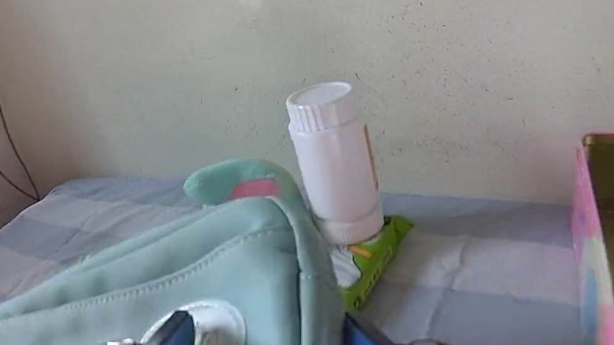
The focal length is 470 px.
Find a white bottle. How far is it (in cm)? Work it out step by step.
Position in the image: (328, 132)
Opposite edges: (301, 173), (372, 154)
Size in the image = sqrt((372 - 301)^2 + (173 - 154)^2) = 73 px
Real size: about 4.6 cm
Depth = focal length * real size / size in the image = 470 * 4.6 / 73 = 29.6 cm
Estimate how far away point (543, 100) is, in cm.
29.2
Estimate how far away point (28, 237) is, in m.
0.542
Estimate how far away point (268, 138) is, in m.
0.440
